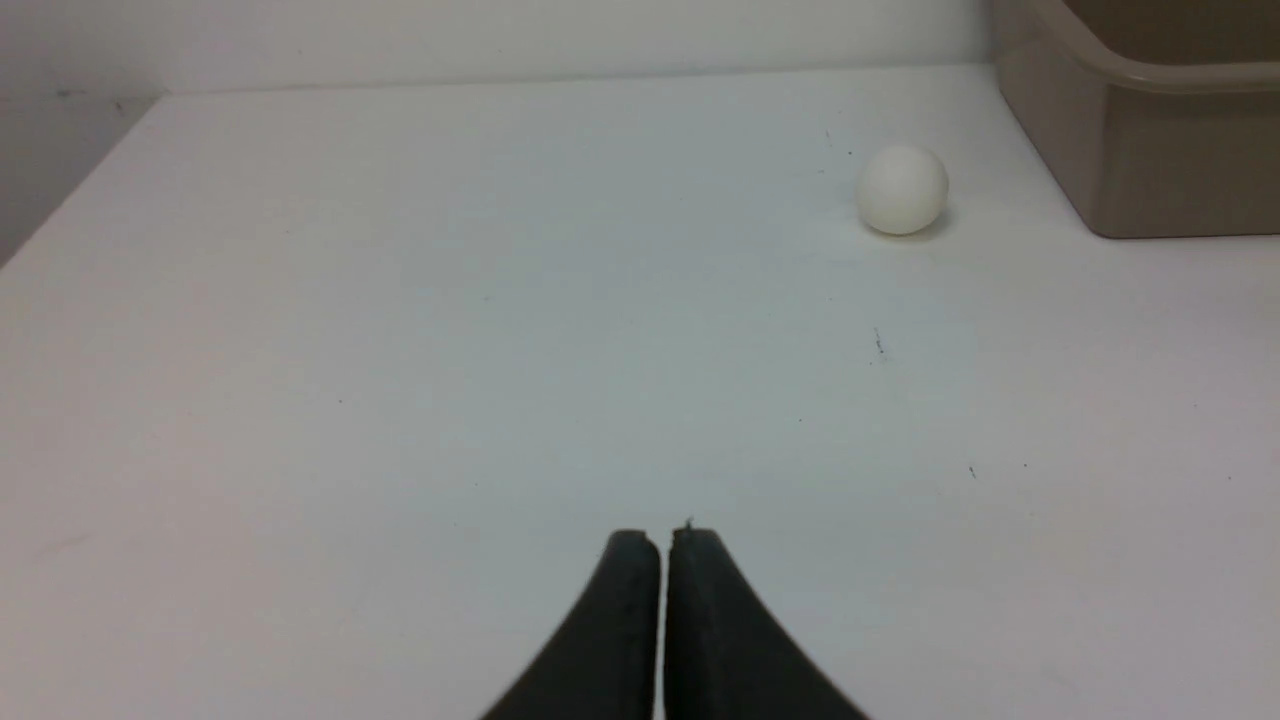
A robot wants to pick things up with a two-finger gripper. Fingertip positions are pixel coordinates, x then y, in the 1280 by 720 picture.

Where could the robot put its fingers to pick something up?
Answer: [[814, 214], [986, 208]]

